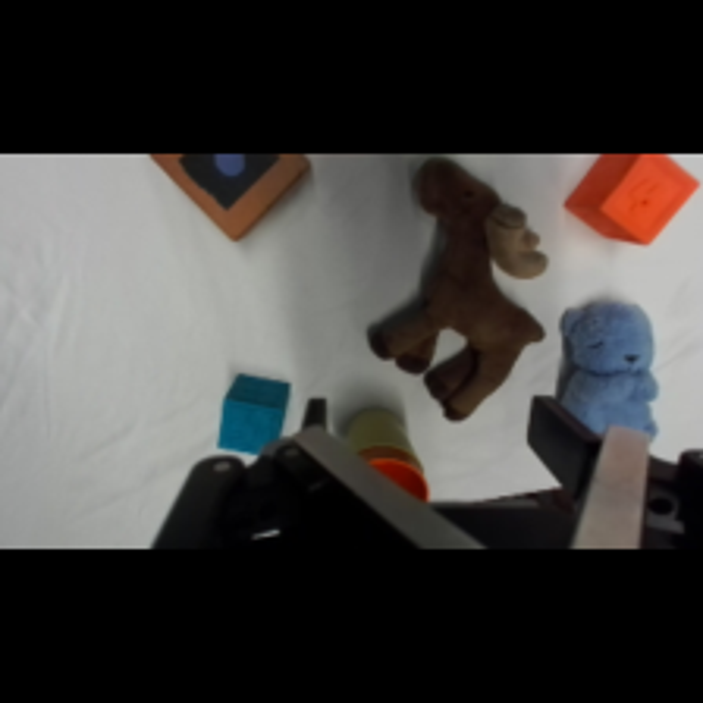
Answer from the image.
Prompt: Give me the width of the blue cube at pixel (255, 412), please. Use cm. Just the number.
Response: 5.2

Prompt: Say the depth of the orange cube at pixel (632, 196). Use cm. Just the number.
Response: 29.2

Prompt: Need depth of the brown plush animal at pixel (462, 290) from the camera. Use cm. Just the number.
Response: 31.2

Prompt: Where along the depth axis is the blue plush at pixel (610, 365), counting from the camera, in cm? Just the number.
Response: 33.6

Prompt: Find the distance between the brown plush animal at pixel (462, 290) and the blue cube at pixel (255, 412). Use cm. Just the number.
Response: 21.5

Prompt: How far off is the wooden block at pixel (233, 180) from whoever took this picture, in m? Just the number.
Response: 0.292

